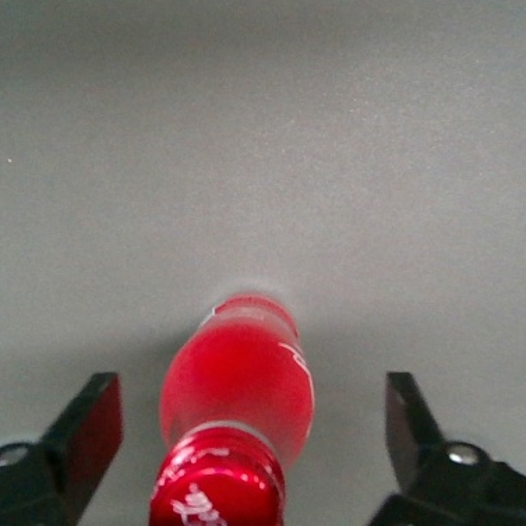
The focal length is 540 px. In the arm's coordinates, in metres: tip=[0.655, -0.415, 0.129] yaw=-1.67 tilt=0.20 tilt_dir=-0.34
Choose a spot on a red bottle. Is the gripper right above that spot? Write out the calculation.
Red bottle: pixel (235, 405)
Where the gripper would land: (246, 389)
Gap right in the picture ≈ -0.003 m
Gap up in the picture ≈ 0.001 m
Picture right, in the arm's axes = (cos(yaw), sin(yaw)) = (cos(-1.67), sin(-1.67)) = (-0.099, -0.995)
Picture up, in the arm's axes = (-sin(yaw), cos(yaw)) = (0.995, -0.099)
Move = gap right * picture right + gap up * picture up = -0.003 * (-0.099, -0.995) + 0.001 * (0.995, -0.099) = (0.001, 0.003) m
New position = tip + move = (0.655, -0.415) + (0.001, 0.003) = (0.656, -0.412) m
Length of the move = sqrt(0.001^2 + 0.003^2) = 0.003 m
Lined up (within 0.02 m)? 0.003 < 0.02, so yes
